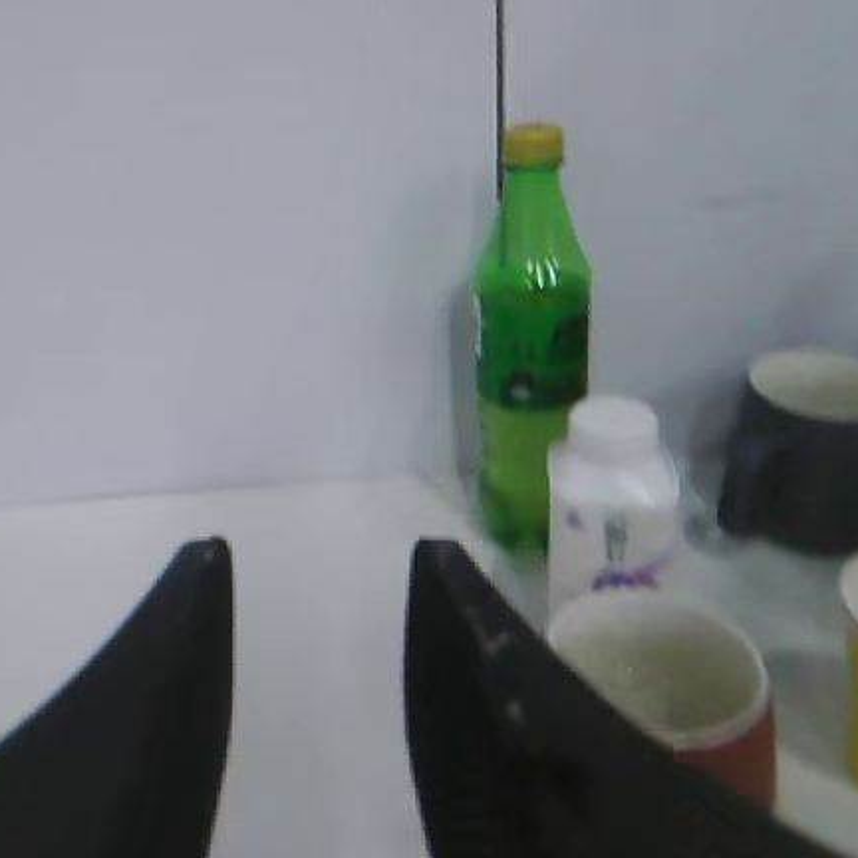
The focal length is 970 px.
Which side of the fingers is the bottle at pixel (533, 286) on, and how far over? (in mm)
=> right by 120
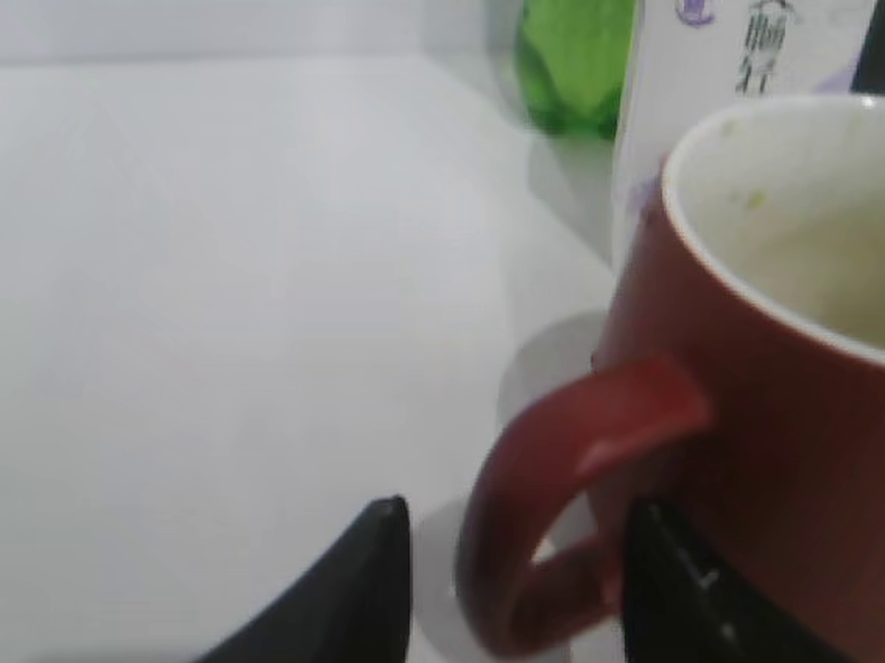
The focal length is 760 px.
Which side of the fingers is the bottle at pixel (572, 42) on, and how far over? (in mm)
=> right by 23
